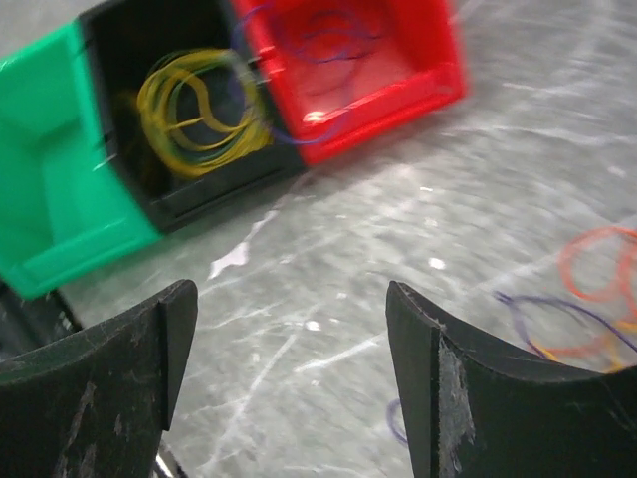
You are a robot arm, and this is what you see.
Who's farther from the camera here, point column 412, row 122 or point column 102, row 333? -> Point column 412, row 122 is the farther one.
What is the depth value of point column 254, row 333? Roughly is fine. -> Depth: 31cm.
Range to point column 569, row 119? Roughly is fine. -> Maybe 30cm.
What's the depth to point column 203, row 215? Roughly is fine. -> Looks like 32cm.
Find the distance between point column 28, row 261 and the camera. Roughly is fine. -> About 32cm.
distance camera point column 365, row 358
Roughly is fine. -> That's 29cm.
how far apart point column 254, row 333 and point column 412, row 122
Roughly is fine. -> Roughly 20cm.
